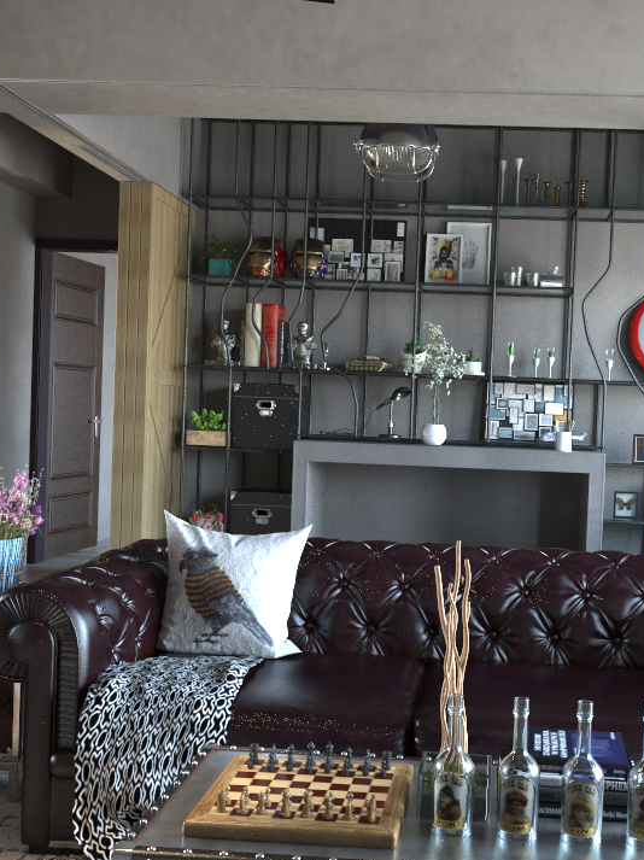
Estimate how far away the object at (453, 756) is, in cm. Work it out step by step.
Opposite edges: (459, 694), (450, 836)
True span ≈ 29.4 cm
Apparent span = √((459 − 450)² + (836 − 694)²) = 142 px
Focal length ≈ 1070 px
Depth = focal length × true span ÷ apparent span = 1070 × 29.4 ÷ 142 = 221.5 cm
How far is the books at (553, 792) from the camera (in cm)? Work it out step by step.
Opposite edges: (539, 789), (627, 795)
True span ≈ 20.2 cm
Apparent span = √((627 − 539)² + (795 − 789)²) = 88 px
Depth = focal length × true span ÷ apparent span = 1070 × 20.2 ÷ 88 = 245.6 cm
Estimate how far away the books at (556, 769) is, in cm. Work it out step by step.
Opposite edges: (534, 759), (630, 762)
True span ≈ 21.8 cm
Apparent span = √((630 − 534)² + (762 − 759)²) = 96 px
Depth = focal length × true span ÷ apparent span = 1070 × 21.8 ÷ 96 = 243.0 cm
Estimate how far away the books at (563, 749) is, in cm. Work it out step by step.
Opposite edges: (530, 753), (629, 759)
True span ≈ 22.8 cm
Apparent span = √((629 − 530)² + (759 − 753)²) = 99 px
Depth = focal length × true span ÷ apparent span = 1070 × 22.8 ÷ 99 = 246.4 cm
